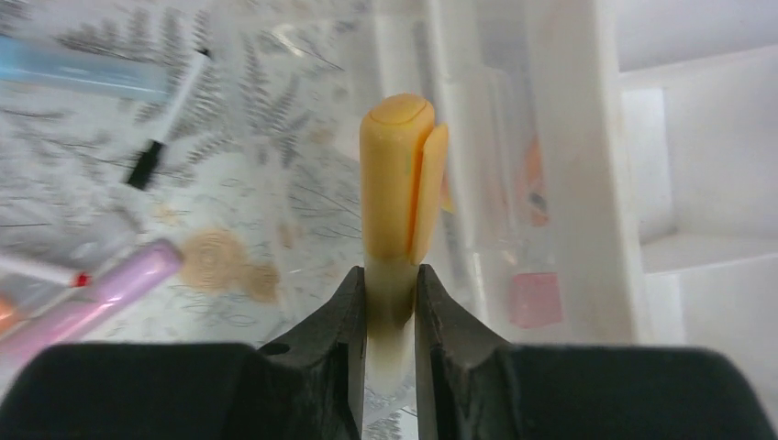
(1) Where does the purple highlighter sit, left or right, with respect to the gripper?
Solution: left
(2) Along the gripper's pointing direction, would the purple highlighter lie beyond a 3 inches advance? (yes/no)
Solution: no
